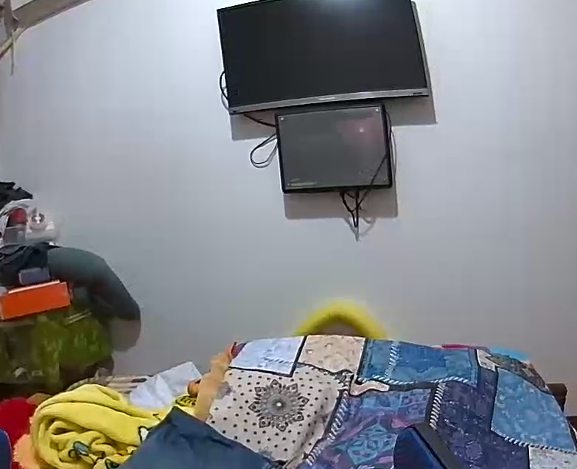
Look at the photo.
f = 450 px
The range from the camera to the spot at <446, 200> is one hundred fifty-six centimetres.
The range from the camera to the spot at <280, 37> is one hundred fifty-six centimetres.
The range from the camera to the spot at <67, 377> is one hundred fifty-five centimetres.
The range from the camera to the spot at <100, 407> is sixty-seven centimetres.
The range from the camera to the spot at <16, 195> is one hundred ninety-one centimetres.
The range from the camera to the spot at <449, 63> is one hundred fifty centimetres.
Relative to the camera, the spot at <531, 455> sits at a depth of sixty-three centimetres.
